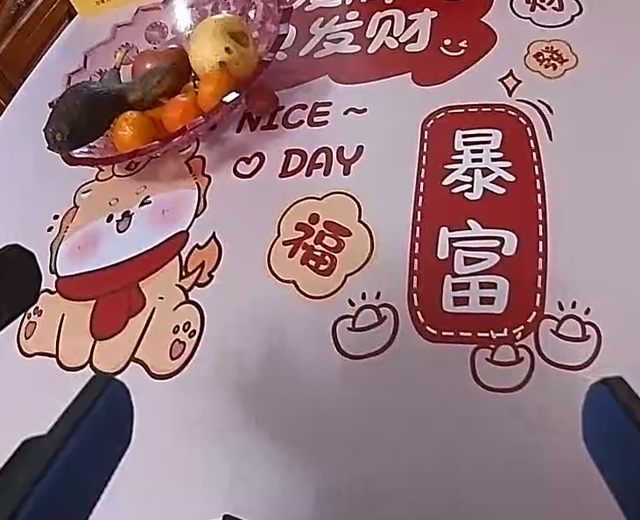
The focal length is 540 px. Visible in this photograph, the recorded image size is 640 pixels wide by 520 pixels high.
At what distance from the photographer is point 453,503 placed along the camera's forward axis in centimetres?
27.7

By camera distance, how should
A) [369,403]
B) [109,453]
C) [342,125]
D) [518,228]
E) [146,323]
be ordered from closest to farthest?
[109,453], [369,403], [518,228], [146,323], [342,125]

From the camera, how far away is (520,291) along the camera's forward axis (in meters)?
0.330

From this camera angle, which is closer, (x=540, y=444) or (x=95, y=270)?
(x=540, y=444)

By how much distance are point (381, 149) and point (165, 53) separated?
259 mm

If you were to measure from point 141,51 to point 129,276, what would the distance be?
25.1cm

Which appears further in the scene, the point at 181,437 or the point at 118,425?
the point at 181,437

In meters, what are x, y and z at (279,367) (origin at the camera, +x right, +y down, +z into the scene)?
(-0.027, 0.072, 0.356)

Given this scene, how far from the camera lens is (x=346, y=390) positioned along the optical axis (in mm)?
333

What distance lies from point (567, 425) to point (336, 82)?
1.185ft

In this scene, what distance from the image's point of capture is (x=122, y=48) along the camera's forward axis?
55.9 cm

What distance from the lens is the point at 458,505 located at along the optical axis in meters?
0.276

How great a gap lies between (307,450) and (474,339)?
126 millimetres

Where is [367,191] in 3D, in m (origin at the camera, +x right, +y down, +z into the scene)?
(0.036, -0.053, 0.409)

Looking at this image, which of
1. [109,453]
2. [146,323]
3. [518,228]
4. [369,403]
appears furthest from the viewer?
[146,323]

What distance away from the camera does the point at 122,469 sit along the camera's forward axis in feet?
1.145

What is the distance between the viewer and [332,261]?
386mm

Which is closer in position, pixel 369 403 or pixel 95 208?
pixel 369 403

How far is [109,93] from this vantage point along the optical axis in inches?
17.87

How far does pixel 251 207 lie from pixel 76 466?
35.3 centimetres

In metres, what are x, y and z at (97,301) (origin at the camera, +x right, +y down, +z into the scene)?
(-0.193, 0.038, 0.435)

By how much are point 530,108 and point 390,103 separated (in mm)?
123

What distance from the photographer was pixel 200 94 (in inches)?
17.69
